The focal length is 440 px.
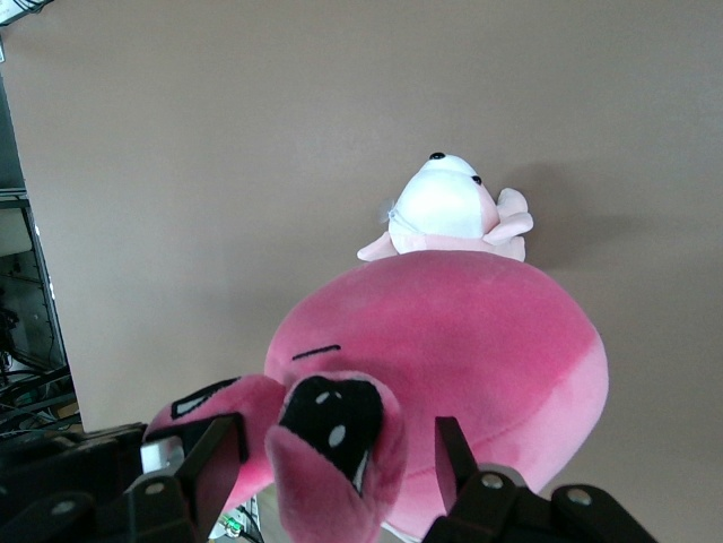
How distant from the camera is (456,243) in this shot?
39.2 cm

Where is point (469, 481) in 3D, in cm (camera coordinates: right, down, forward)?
(2.7, 5.3, 11.0)

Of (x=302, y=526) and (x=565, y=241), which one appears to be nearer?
(x=302, y=526)

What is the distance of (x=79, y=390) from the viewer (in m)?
1.320

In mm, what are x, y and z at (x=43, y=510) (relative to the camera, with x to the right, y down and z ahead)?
(-73, 54, 99)

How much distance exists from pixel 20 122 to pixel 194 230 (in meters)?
0.724

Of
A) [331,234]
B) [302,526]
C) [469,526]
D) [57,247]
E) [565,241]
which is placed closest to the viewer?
[469,526]

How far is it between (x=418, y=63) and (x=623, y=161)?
26.0 cm

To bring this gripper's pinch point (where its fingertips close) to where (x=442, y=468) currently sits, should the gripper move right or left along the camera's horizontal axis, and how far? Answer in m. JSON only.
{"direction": "right", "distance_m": 0.035}

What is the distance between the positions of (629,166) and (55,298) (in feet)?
4.737

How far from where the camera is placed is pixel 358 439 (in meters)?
0.140

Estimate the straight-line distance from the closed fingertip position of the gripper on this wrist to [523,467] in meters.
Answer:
0.075

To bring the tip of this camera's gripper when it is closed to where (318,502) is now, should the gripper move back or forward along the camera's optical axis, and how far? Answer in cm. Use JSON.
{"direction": "back", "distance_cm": 3.4}

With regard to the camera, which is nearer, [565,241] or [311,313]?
[311,313]

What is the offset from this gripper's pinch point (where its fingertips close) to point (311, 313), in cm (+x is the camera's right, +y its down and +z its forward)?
(-1.3, -4.1, 3.4)

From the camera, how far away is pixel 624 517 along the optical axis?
3.73 inches

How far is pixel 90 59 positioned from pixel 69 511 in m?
1.078

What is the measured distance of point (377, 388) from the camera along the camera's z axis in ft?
0.506

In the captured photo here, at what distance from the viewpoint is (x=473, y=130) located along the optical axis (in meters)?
0.517

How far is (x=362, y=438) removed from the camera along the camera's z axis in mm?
141

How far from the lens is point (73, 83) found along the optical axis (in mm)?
962

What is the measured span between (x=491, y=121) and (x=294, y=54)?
31.3 cm

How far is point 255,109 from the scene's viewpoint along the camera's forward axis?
69.1 cm

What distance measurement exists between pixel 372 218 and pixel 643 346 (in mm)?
363

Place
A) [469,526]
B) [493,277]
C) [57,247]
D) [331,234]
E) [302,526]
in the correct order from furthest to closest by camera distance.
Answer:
[57,247] > [331,234] > [493,277] > [302,526] > [469,526]

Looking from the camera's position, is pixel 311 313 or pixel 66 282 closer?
pixel 311 313

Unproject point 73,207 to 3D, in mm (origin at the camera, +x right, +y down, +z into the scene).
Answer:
(-728, -165, 1086)
